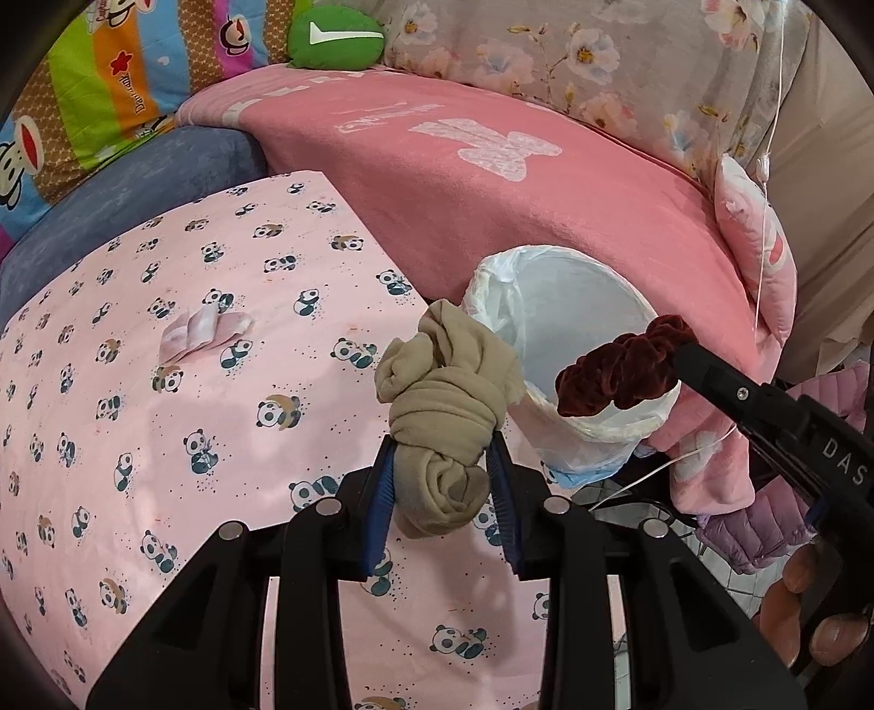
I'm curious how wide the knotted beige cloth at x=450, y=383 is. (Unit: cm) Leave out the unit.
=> 4.2
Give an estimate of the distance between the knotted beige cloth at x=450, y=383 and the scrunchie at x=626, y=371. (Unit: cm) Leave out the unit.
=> 7.8
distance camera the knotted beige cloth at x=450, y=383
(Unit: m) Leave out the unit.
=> 0.117
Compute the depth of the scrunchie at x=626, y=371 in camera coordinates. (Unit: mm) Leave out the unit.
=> 131
